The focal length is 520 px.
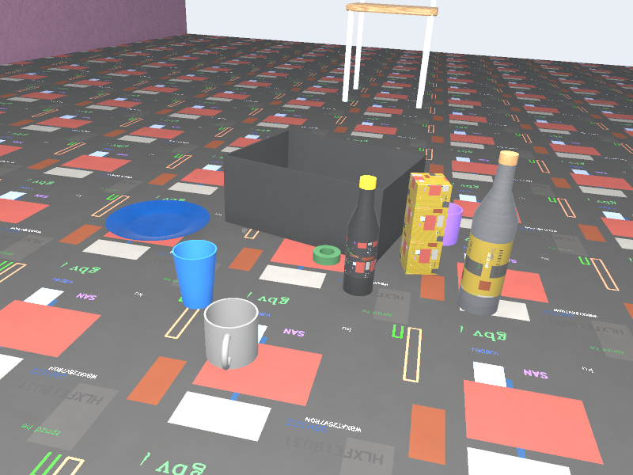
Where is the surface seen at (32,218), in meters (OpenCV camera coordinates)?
(-0.681, -0.045, 1.257)

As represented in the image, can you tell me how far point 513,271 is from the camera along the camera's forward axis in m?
1.13

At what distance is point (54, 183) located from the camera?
1.47 m

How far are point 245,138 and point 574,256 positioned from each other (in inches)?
48.68

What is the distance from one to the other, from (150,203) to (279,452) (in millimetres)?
848

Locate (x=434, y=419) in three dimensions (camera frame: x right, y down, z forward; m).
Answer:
(0.166, 0.255, 0.733)

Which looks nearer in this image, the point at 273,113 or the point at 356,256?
the point at 356,256

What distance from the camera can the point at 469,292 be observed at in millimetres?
966

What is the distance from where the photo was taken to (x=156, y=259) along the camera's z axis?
1.11m

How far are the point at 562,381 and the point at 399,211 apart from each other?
52.4 cm

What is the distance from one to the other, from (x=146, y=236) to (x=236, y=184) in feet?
0.77

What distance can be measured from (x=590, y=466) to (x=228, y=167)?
35.95 inches

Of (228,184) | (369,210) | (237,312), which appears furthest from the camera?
(228,184)

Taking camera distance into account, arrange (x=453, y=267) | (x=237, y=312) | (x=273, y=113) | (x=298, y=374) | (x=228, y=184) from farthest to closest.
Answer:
(x=273, y=113)
(x=228, y=184)
(x=453, y=267)
(x=237, y=312)
(x=298, y=374)

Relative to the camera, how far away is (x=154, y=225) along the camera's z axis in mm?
1248

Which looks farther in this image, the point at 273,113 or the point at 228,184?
the point at 273,113

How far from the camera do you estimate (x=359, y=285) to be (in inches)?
39.52

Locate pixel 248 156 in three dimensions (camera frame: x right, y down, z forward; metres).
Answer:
(-0.171, -0.203, 1.308)

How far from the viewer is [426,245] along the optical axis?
3.520 ft

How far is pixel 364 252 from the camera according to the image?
3.191 feet

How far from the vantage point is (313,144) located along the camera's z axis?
4.720 ft

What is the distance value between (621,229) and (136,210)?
1250 mm

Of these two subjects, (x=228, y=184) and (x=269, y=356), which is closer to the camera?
(x=269, y=356)
